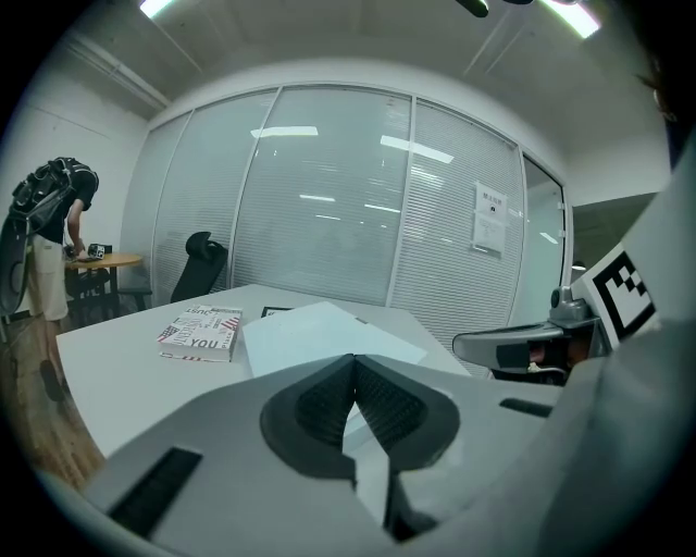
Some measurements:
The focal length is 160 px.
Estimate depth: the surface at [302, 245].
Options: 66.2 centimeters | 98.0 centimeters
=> 98.0 centimeters
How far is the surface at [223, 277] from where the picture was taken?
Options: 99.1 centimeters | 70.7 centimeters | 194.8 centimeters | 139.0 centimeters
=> 99.1 centimeters
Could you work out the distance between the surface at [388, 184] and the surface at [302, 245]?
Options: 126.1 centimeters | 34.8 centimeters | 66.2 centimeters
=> 66.2 centimeters
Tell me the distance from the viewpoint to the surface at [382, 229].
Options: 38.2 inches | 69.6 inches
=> 38.2 inches
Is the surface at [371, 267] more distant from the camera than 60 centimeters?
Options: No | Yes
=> Yes
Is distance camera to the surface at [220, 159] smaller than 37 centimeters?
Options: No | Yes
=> No
